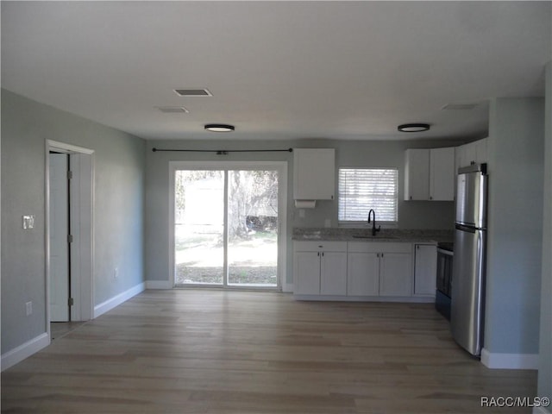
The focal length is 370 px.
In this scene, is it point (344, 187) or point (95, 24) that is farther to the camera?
point (344, 187)

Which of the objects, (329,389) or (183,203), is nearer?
(329,389)

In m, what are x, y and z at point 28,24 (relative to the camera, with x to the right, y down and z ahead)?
(-1.31, -0.97, 1.97)

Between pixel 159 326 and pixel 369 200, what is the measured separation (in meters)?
3.57

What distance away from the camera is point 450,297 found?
454 centimetres

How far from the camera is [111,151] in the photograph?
16.1 feet

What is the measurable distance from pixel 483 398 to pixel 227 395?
193cm

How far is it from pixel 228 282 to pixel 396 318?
2.68 meters

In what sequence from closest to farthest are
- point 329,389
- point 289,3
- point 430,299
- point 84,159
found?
point 289,3 → point 329,389 → point 84,159 → point 430,299

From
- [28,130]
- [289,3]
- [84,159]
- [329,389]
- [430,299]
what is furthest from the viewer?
[430,299]

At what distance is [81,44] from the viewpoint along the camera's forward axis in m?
2.21

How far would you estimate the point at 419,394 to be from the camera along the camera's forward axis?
2.84 meters

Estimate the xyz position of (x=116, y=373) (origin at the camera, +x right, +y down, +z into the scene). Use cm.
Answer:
(-134, 140, 314)

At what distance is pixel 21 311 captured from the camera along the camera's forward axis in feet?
11.0

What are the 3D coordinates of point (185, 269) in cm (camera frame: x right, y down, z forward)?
(-149, 103, 614)

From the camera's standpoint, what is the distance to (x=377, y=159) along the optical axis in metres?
5.82

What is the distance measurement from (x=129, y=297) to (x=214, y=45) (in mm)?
4340

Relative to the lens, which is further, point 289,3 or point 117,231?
point 117,231

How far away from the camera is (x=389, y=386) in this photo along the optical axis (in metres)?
2.95

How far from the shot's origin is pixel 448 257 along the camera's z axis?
4.66 m

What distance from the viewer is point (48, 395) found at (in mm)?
2791

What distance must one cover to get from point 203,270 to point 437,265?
355 centimetres

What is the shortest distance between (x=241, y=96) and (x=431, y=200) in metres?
3.63
